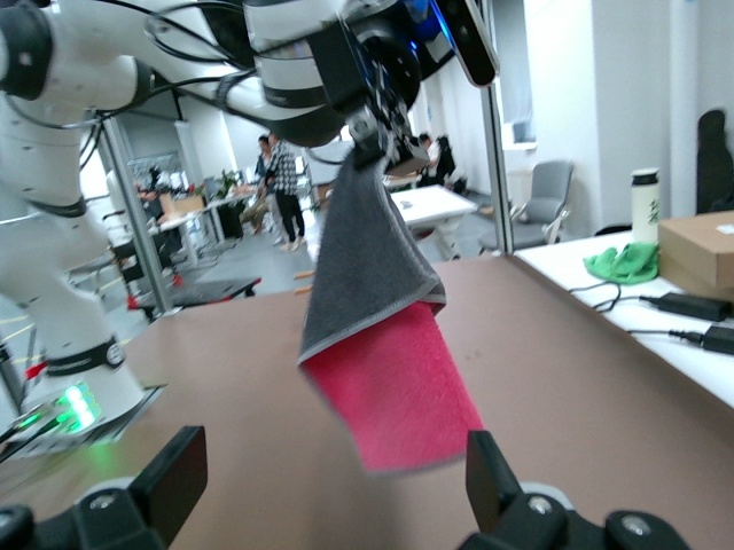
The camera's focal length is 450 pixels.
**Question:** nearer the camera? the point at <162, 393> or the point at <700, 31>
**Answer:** The point at <162, 393>

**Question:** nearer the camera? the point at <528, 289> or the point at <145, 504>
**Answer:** The point at <145, 504>

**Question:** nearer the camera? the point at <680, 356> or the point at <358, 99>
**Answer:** The point at <358, 99>

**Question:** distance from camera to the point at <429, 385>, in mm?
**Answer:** 277 millimetres

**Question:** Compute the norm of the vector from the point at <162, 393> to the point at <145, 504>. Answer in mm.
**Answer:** 890 millimetres

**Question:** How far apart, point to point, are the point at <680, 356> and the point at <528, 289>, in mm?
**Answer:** 418 millimetres

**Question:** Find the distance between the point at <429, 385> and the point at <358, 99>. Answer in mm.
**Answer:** 193 millimetres

